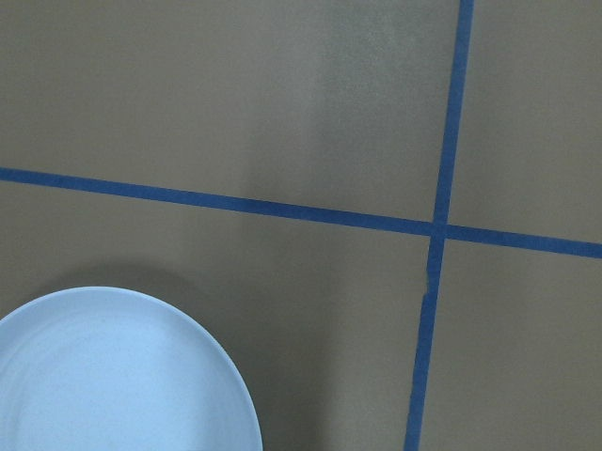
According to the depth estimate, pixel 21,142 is 33.0 centimetres from the camera.
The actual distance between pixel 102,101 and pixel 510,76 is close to 29.7 centimetres.
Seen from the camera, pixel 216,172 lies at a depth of 31.7 centimetres.
